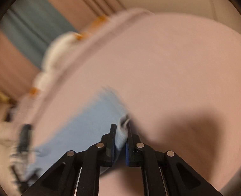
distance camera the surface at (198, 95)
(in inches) Roughly 3.1 inches.
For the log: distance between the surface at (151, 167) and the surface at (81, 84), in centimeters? Close to 21.9 centimeters.
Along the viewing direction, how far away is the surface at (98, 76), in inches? Roughly 7.4 inches from the viewpoint.
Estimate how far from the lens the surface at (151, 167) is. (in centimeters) Estimated at 4.9 centimeters.
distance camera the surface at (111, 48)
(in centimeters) 22.7 centimeters, roughly.
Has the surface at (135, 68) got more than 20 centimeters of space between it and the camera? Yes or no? No
